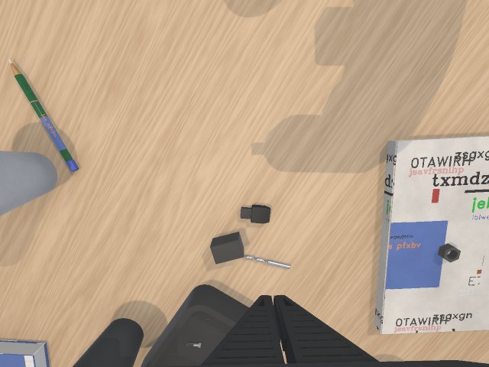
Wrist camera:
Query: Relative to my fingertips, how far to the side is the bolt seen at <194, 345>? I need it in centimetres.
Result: 7 centimetres to the left
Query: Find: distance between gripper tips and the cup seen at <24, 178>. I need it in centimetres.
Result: 24 centimetres
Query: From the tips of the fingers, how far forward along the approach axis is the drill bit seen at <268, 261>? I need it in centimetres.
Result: 16 centimetres
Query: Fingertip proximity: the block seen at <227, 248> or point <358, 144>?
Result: the block seen at <227, 248>
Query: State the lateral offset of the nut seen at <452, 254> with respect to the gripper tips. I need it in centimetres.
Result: 22 centimetres to the right
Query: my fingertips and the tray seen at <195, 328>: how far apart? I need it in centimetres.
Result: 24 centimetres
